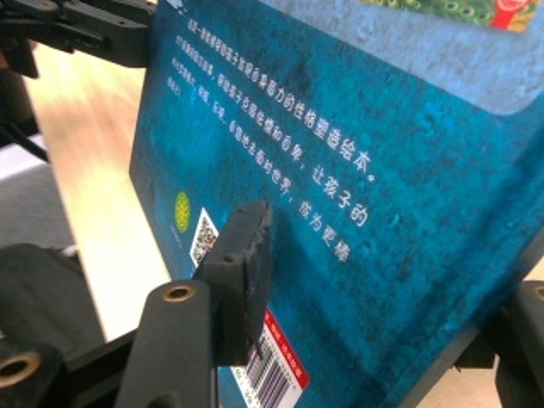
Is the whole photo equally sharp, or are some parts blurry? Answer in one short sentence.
The photo is somewhat soft overall, and some parts are blurrier than others.
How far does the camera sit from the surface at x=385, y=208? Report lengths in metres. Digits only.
0.065
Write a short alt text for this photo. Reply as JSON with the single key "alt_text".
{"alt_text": "Close view of a blue book cover with white Chinese text and a barcode, with black gripper parts around it."}
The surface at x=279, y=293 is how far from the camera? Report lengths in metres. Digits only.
0.093
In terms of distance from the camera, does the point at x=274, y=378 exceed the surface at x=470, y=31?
yes
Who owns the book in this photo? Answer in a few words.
Can't tell from the photo.
